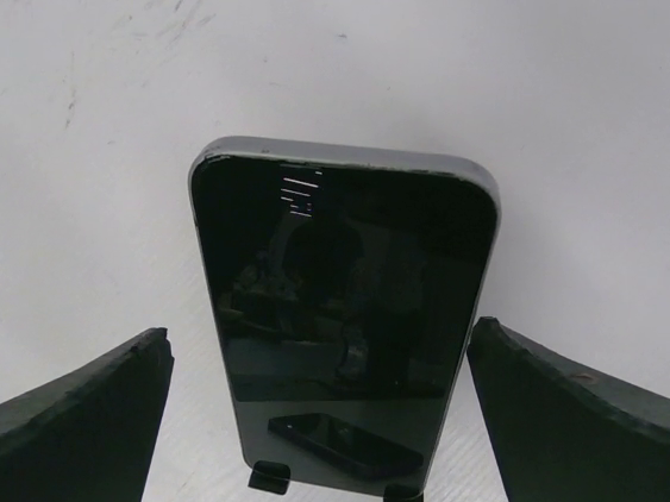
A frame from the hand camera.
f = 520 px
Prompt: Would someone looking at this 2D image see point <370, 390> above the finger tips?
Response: No

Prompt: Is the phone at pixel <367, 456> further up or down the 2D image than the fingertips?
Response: Down

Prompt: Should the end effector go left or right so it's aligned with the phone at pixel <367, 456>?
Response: Right

